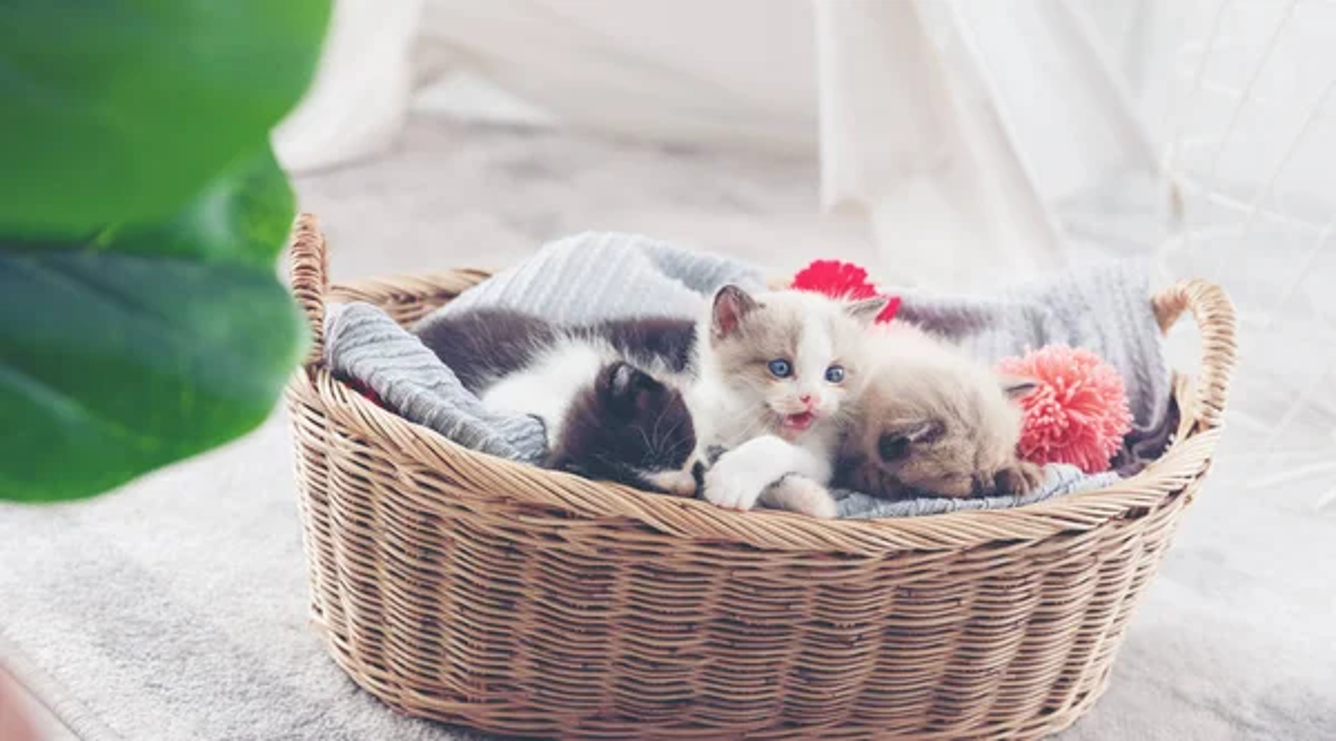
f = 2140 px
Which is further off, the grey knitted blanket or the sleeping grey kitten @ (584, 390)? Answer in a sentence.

Checking the grey knitted blanket against the sleeping grey kitten @ (584, 390), the farther from the camera turns out to be the grey knitted blanket.

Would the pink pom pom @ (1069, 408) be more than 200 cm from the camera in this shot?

No.

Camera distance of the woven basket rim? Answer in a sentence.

The distance between the camera and the woven basket rim comes out to 89.3 cm.

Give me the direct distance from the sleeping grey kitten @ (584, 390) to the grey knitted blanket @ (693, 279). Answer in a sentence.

The distance from the sleeping grey kitten @ (584, 390) to the grey knitted blanket @ (693, 279) is 27.0 cm.

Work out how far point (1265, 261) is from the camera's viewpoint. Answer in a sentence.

The depth of point (1265, 261) is 153.6 cm.

